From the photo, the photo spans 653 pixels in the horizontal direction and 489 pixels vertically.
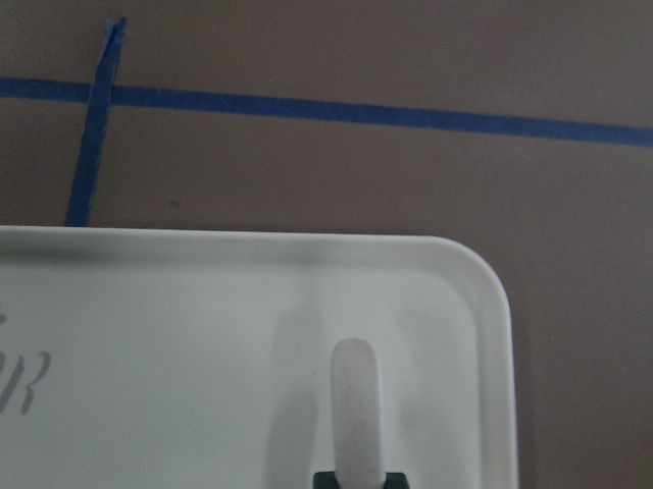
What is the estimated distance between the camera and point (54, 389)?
186 millimetres

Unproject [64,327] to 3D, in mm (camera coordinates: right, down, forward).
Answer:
(-106, 33, 192)

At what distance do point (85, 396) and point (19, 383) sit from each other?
1.03 inches

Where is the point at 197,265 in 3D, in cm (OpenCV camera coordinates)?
(-5.5, 0.8, 20.1)

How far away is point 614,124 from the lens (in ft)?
0.764

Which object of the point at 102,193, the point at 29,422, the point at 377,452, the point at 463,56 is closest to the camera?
the point at 377,452

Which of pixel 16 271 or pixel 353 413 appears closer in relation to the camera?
pixel 353 413

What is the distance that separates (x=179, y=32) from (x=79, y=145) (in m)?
0.073

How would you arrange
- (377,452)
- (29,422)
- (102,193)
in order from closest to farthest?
(377,452) < (29,422) < (102,193)

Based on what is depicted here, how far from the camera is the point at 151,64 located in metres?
0.225

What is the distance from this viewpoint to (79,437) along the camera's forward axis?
0.183 meters

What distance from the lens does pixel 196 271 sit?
0.201 metres

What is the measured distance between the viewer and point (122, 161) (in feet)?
0.698

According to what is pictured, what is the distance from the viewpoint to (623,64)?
0.794ft

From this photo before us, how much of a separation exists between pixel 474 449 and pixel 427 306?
6.0cm

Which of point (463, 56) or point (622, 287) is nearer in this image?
point (622, 287)

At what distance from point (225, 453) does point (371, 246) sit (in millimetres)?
101

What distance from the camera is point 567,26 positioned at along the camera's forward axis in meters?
0.246

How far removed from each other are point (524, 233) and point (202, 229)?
5.69 inches

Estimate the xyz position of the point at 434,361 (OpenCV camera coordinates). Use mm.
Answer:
(45, 47, 198)

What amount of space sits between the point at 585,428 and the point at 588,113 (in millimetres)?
148

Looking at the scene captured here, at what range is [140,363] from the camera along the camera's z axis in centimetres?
19.1
